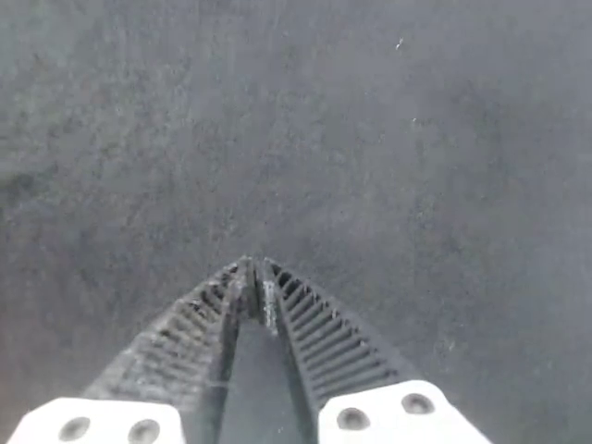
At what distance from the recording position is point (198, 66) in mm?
148

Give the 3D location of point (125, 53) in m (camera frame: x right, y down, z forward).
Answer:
(-0.057, -0.056, 0.145)

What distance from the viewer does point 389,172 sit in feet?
0.505

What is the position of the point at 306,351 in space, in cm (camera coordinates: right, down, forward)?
(0.3, 2.9, 9.1)

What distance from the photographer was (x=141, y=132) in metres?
0.143

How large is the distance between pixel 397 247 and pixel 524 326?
0.056 metres

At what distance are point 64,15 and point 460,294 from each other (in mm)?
169

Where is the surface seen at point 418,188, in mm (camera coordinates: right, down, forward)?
(47, -10, 155)

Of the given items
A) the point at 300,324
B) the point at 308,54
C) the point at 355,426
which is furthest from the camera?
the point at 308,54

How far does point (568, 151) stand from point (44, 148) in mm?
191

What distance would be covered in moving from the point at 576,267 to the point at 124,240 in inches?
6.52

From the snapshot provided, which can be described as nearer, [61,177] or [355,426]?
[355,426]

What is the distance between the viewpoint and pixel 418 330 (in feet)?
0.490

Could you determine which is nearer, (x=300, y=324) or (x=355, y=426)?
(x=355, y=426)

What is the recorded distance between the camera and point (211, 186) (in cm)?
14.4

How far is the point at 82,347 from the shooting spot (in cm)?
13.3

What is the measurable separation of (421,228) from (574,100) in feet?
0.278

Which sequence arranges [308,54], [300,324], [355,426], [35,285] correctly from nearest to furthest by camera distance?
[355,426] → [300,324] → [35,285] → [308,54]

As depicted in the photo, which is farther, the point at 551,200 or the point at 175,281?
the point at 551,200

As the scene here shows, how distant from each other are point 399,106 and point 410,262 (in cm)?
5.8

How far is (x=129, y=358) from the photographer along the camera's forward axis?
0.087m

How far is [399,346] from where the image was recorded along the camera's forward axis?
148 mm

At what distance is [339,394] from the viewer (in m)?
0.080
